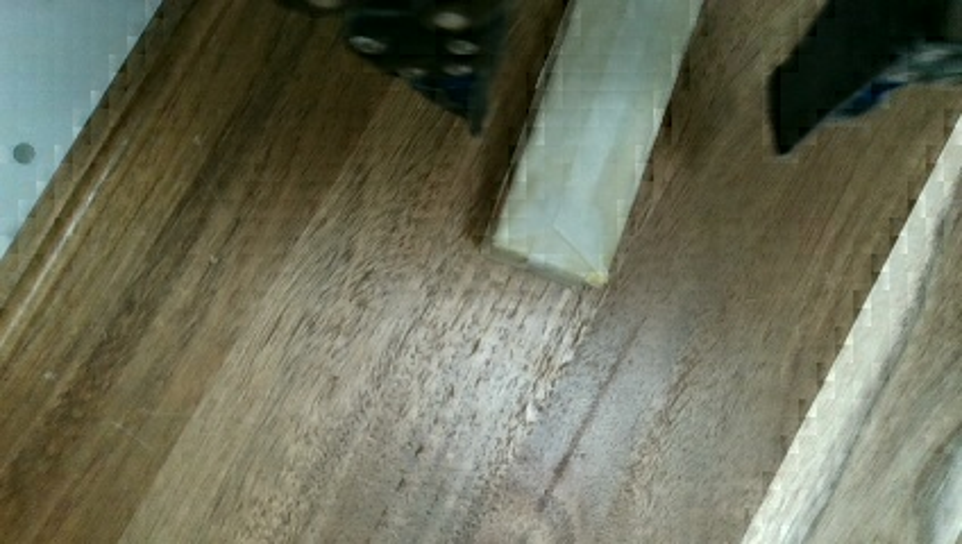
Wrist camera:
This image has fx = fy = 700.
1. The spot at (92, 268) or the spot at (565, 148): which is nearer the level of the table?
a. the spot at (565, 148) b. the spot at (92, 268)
b
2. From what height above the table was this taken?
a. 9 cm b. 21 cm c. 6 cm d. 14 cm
b
